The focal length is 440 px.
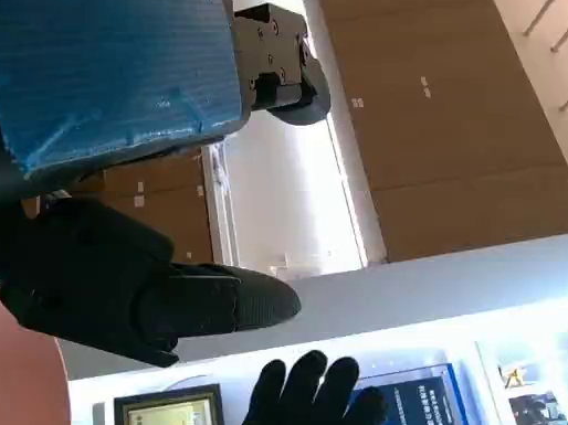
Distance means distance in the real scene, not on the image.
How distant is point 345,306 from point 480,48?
1962 mm

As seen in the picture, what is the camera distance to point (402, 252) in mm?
1873

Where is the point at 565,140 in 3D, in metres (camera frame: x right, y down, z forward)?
(1.587, -0.404, 2.554)

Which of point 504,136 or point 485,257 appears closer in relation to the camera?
point 485,257

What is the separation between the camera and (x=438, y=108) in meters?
2.191

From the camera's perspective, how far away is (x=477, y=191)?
78.05 inches

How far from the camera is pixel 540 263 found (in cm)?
102.2

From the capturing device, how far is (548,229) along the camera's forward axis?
1896 mm

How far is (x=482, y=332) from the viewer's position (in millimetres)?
1076

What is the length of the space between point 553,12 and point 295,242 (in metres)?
2.358

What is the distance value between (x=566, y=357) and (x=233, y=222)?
4.784ft

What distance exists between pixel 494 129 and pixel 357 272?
148.9 centimetres

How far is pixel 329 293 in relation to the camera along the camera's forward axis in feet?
3.231

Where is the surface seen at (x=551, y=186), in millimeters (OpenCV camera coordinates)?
(1183, -115, 1987)

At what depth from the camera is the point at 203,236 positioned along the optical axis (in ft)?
5.791

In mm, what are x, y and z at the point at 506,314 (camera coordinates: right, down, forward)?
(498, 229, 990)

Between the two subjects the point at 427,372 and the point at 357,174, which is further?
the point at 357,174

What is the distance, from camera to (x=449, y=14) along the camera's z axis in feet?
8.086

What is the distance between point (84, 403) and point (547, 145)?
2.158 metres

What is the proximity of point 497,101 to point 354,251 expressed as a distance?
102.3 centimetres

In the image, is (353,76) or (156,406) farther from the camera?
(353,76)
